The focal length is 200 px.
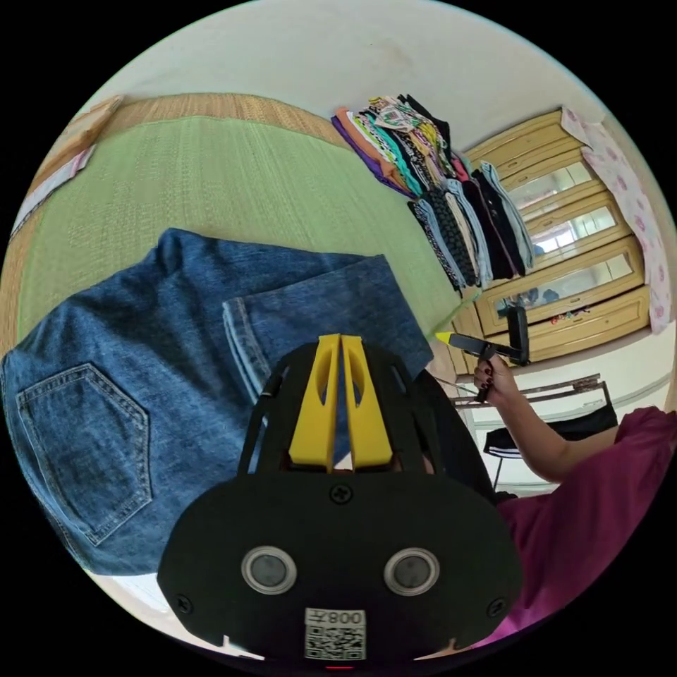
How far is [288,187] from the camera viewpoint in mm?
428

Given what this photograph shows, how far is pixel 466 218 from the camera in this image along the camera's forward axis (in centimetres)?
77.5

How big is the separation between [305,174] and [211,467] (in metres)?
0.752

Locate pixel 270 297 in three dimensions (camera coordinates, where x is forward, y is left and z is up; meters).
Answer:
(0.322, 0.125, 0.080)

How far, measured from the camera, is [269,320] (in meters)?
0.311

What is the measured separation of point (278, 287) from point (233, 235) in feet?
0.486

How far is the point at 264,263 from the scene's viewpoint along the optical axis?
1.079 ft

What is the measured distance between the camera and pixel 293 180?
442 mm

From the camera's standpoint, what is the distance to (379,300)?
476mm

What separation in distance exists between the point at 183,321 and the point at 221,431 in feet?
0.528

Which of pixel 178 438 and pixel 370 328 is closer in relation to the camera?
pixel 178 438

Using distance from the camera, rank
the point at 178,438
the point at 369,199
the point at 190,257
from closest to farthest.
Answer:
the point at 178,438, the point at 190,257, the point at 369,199

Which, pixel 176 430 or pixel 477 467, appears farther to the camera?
pixel 477 467

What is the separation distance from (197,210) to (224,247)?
132 millimetres

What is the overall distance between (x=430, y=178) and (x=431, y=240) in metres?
0.405

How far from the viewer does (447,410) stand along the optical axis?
18.31 inches

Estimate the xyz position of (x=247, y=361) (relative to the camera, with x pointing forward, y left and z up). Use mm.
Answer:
(268, 139, -25)

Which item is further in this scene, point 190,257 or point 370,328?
point 370,328

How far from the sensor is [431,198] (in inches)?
32.42

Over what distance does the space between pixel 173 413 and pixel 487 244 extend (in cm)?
126.7

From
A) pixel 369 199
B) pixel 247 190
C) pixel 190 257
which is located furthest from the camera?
pixel 369 199

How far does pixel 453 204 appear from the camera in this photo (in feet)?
2.518

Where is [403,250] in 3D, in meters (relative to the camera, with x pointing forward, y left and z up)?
(0.705, -0.237, 0.365)
